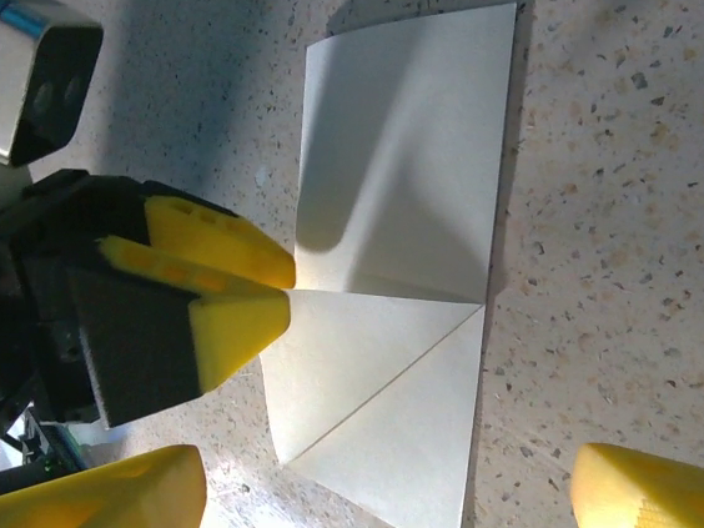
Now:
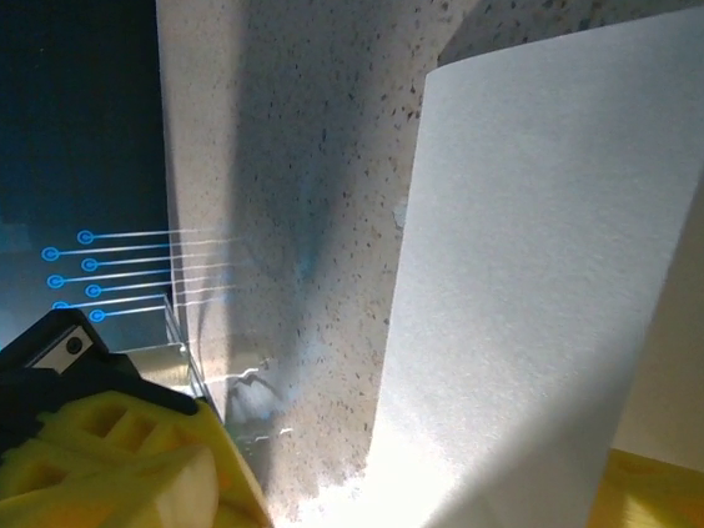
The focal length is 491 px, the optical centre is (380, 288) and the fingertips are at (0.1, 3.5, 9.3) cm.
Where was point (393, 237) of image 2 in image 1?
[255, 195]
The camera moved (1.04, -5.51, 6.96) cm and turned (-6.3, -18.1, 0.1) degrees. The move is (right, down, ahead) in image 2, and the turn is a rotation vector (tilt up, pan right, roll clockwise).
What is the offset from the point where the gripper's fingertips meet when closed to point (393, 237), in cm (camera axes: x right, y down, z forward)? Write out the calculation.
In image 1: (255, 195)
Lens distortion: small
Without the rotation = (255, 195) rotated by (6.3, 18.1, -0.1) degrees = (412, 141)
Disparity in y = 141 - 237 = -96 px
Pixels from centre = 141 - 288 = -147 px
Depth = (focal length * move down - pixels from centre * move ahead) / disparity = (491 * (-5.51) - (-147) * 6.96) / (-96) = (-2705.41 - (-1023.12)) / (-96) = -1682.29 / (-96) = 17.5 cm
Right of the camera = (x - centre x) * depth / focal length = (393 - 380) * 17.5 / 491 = 0.5 cm
Down from the camera = (y - centre y) * depth / focal length = (237 - 288) * 17.5 / 491 = -1.8 cm
From the fingertips = (right, down, depth) - fingertips = (0.5, -1.8, 17.5) - (0.1, 3.5, 9.3) = (0.4, -5.3, 8.2) cm
Between the fingers? no
